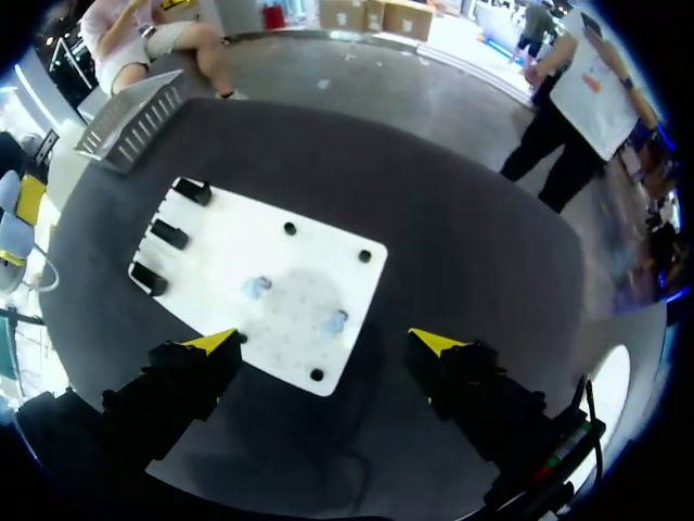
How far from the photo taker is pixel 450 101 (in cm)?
133.3

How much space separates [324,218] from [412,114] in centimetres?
146.4

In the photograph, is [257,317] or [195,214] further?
[195,214]

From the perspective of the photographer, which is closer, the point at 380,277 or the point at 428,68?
the point at 380,277

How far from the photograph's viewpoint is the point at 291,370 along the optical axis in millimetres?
192

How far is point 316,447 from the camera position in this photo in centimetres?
16.9

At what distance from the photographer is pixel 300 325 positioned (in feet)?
0.671

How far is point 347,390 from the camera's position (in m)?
0.189

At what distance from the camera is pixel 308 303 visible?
8.28 inches

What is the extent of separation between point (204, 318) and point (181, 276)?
0.192 feet

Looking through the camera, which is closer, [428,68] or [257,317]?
[257,317]

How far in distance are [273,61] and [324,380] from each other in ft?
8.138

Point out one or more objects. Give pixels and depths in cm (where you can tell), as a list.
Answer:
- earbuds [255, 286]: 21.3 cm
- pale mesh box [135, 116]

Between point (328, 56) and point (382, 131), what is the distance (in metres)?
2.116

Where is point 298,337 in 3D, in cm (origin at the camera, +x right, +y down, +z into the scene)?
(-3.2, 7.8, 20.1)

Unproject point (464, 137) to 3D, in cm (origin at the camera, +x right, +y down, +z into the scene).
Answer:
(87.4, -76.9, 120.5)

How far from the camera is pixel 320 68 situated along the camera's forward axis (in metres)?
1.488

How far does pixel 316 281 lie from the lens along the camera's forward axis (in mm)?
216
